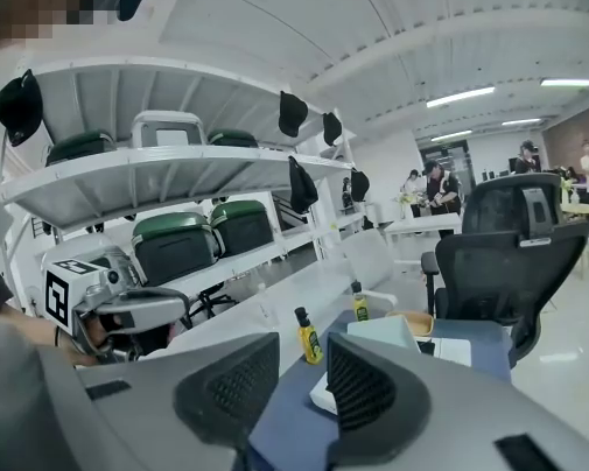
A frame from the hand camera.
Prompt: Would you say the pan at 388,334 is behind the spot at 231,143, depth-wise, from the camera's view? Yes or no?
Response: No.

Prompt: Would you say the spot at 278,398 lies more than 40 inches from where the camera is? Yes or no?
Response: No.

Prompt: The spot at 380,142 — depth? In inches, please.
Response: 158.4 inches or so.

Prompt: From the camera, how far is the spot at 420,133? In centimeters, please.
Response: The camera is 358.8 centimeters from the spot at 420,133.

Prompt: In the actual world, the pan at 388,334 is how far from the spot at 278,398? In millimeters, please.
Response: I get 364 millimeters.

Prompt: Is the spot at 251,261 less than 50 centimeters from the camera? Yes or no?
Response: No.

